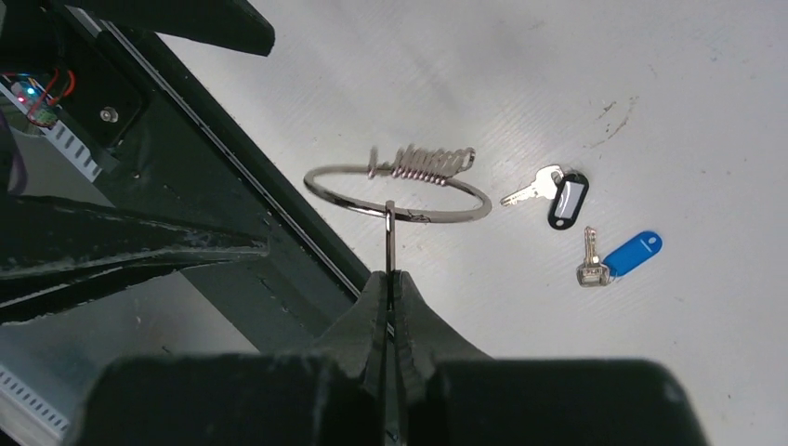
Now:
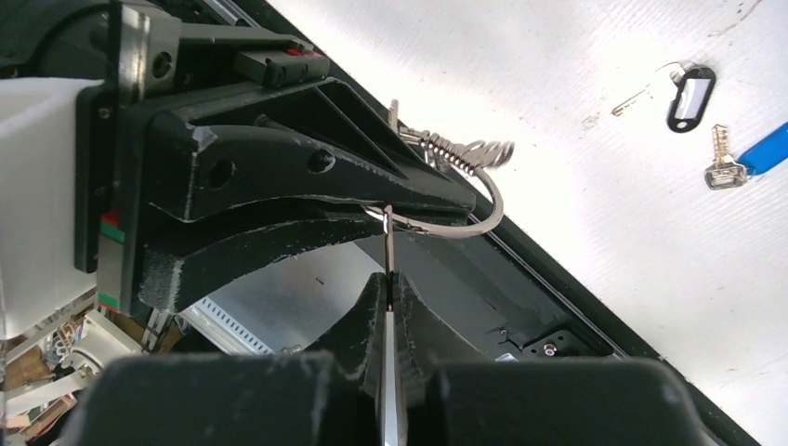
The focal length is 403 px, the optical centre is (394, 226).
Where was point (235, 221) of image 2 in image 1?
moved
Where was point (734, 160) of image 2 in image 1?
[600, 261]
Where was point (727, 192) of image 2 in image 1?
[593, 290]
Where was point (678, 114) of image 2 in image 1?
[557, 213]
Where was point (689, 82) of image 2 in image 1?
[567, 184]
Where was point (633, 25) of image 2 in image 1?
[523, 124]
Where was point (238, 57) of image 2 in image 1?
moved
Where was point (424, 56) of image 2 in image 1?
[320, 115]
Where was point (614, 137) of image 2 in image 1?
[501, 225]
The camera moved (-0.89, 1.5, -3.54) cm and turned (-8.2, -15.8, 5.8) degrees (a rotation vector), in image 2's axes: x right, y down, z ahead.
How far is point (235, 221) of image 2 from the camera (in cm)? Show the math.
In image 1: it moved, so can't triangulate
Depth ≈ 11.6 cm
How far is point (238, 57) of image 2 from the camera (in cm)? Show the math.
In image 1: it moved, so can't triangulate
Depth ≈ 12.5 cm
